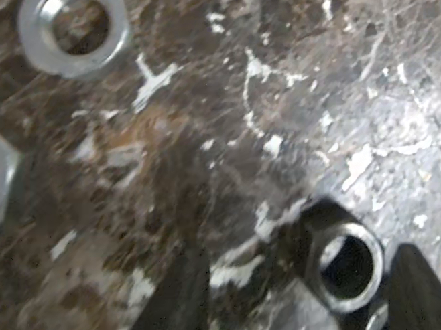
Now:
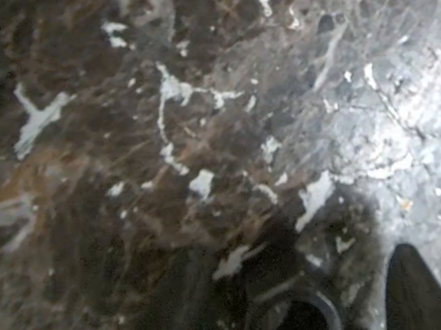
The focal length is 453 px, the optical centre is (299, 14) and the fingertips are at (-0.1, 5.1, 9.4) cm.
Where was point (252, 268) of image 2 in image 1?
[309, 217]
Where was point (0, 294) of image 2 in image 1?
[110, 223]
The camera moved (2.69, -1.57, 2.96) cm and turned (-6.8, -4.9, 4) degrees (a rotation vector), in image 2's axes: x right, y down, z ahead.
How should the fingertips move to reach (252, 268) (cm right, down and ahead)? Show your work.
Match in image 1: (309, 217)
Lens distortion: small
Without the rotation = (309, 217) rotated by (6.8, 4.9, -4) degrees = (358, 154)
Disparity in y = 154 - 268 = -114 px
Pixels from centre = 154 - 14 = 140 px
Depth = (focal length × move down - pixels from centre × move ahead) / disparity = (453 × (-1.57) - 140 × 2.96) / (-114) = (-711.21 - 414.4) / (-114) = -1125.61 / (-114) = 9.9 cm
Right of the camera ≈ -1.0 cm
Down from the camera ≈ 5.2 cm
From the fingertips = (right, down, depth) - fingertips = (-1.0, 5.2, 9.9) - (-0.1, 5.1, 9.4) = (-0.9, 0.1, 0.5) cm
Would the fingertips close on that exact spot? yes
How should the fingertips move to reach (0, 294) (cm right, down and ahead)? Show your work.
Match in image 1: (110, 223)
Lens distortion: small
Without the rotation = (110, 223) rotated by (6.8, 4.9, -4) degrees = (173, 166)
Disparity in x = 173 - 0 = 173 px
Pixels from centre = 173 - 299 = -126 px
Depth = (focal length × move right - pixels from centre × move ahead) / disparity = (453 × 2.69 - (-126) × 2.96) / 173 = (1218.57 - (-372.96)) / 173 = 1591.53 / 173 = 9.2 cm
Right of the camera ≈ -6.1 cm
Down from the camera ≈ 5.3 cm
From the fingertips = (right, down, depth) - fingertips = (-6.1, 5.3, 9.2) - (-0.1, 5.1, 9.4) = (-6.0, 0.2, -0.2) cm
Would the fingertips close on that exact spot? no
